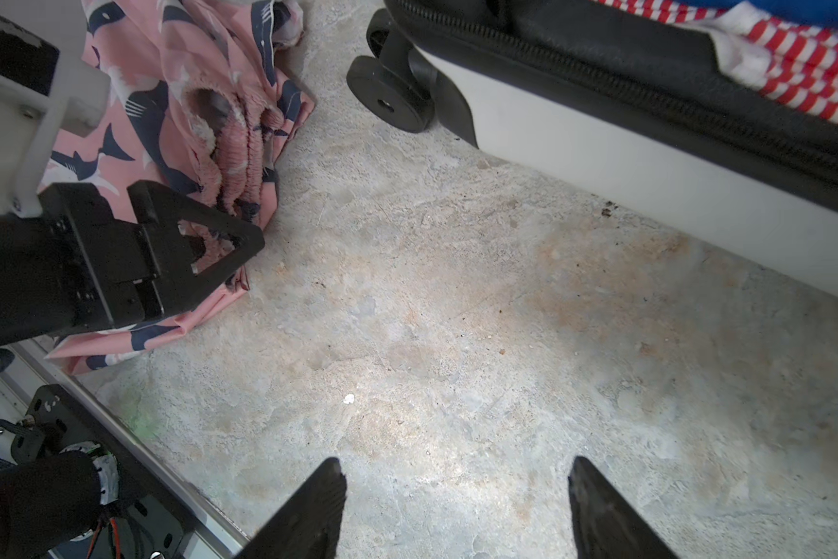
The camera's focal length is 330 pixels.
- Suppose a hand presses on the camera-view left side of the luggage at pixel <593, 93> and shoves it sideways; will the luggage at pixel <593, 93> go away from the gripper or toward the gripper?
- Away from the gripper
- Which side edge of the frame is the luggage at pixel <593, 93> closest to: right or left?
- Right
